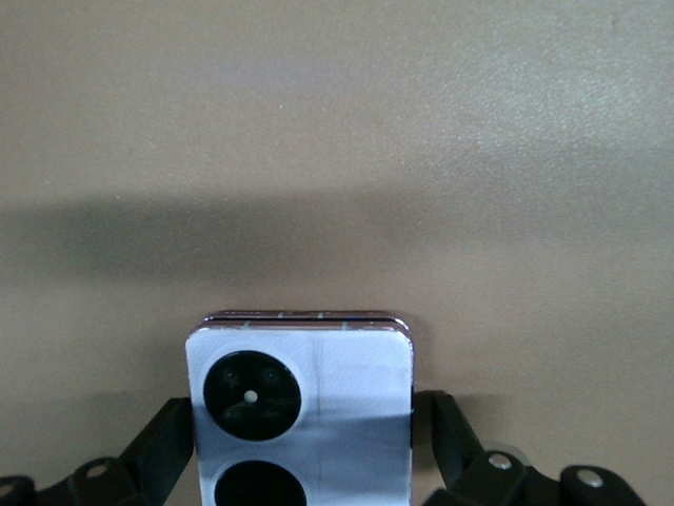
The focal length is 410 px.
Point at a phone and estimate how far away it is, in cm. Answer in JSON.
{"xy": [302, 394], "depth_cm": 12.9}
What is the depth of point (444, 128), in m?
0.13
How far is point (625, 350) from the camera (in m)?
0.14
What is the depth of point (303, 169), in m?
0.13
